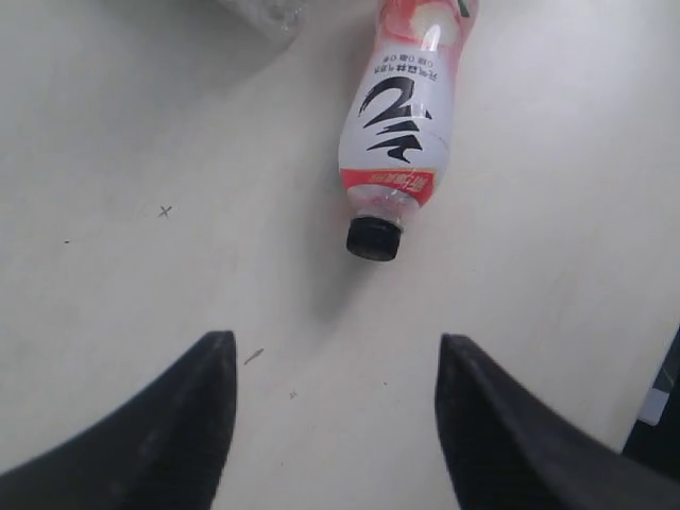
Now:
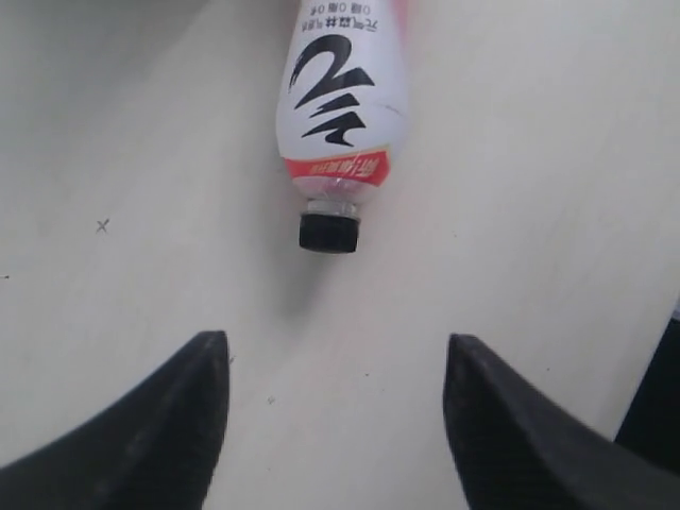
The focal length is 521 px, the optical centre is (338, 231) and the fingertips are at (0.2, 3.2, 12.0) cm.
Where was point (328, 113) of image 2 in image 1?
[393, 133]
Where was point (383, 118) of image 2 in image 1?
[435, 146]
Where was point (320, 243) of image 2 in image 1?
[368, 242]
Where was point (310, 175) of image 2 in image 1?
[368, 183]
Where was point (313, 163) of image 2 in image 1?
[373, 172]
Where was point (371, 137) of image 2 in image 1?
[424, 159]
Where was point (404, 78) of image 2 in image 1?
[451, 123]
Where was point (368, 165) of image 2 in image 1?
[418, 181]
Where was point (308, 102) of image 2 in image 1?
[376, 123]
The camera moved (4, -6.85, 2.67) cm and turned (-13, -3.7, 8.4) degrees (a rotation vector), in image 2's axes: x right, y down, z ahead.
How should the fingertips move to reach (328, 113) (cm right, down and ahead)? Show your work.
Match in image 1: (393, 133)
Lens distortion: small
Corrected for the turn = (393, 133) rotated by (13, 3.7, -8.4) degrees = (407, -9)
Parallax in y = -9 - 113 = -122 px
Pixels from centre = -9 - 231 = -240 px
Depth = (focal length × move down - pixels from centre × move ahead) / parallax = (521 × (-6.85) - (-240) × 2.67) / (-122) = (-3568.85 - (-640.8)) / (-122) = -2928.05 / (-122) = 24.0 cm
Right of the camera = (x - centre x) × depth / focal length = (328 - 338) × 24.0 / 521 = -0.5 cm
Down from the camera = (y - centre y) × depth / focal length = (113 - 231) × 24.0 / 521 = -5.4 cm
From the fingertips = (right, down, depth) - fingertips = (-0.5, -5.4, 24.0) - (0.2, 3.2, 12.0) = (-0.7, -8.6, 12.0) cm
Between the fingers? no
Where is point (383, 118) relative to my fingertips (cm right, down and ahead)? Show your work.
Match in image 1: (435, 146)
Lens distortion: small
Corrected for the turn = (435, 146) rotated by (13, 3.7, -8.4) degrees = (455, -2)
Parallax in y = -2 - 118 = -120 px
Pixels from centre = -2 - 231 = -233 px
Depth = (focal length × move down - pixels from centre × move ahead) / parallax = (521 × (-6.85) - (-233) × 2.67) / (-120) = (-3568.85 - (-622.11)) / (-120) = -2946.74 / (-120) = 24.6 cm
Right of the camera = (x - centre x) × depth / focal length = (383 - 338) × 24.6 / 521 = 2.1 cm
Down from the camera = (y - centre y) × depth / focal length = (118 - 231) × 24.6 / 521 = -5.3 cm
From the fingertips = (right, down, depth) - fingertips = (2.1, -5.3, 24.6) - (0.2, 3.2, 12.0) = (1.9, -8.5, 12.6) cm
Between the fingers? no
